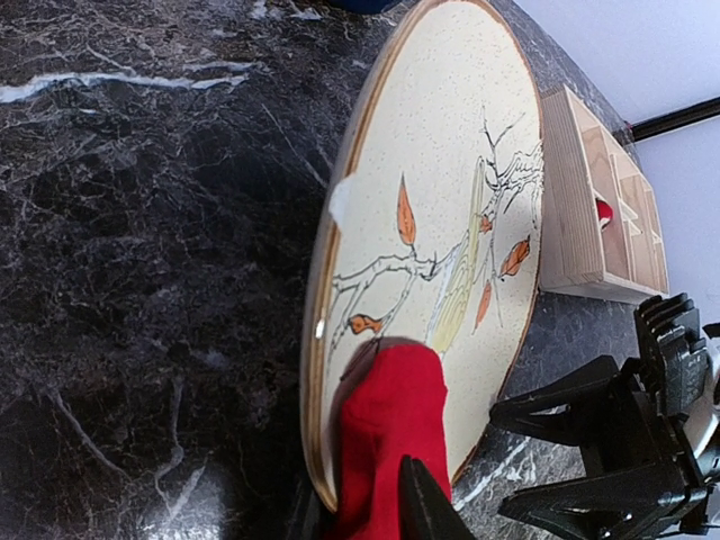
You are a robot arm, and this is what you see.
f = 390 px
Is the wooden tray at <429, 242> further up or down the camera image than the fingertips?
In the camera image, the wooden tray at <429, 242> appears further up.
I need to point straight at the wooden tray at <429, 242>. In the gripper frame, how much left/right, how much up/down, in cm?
It's 2.3 cm to the right and 4.3 cm up in the gripper's frame.
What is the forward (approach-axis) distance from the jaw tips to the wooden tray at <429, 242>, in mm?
Around 55 mm forward.
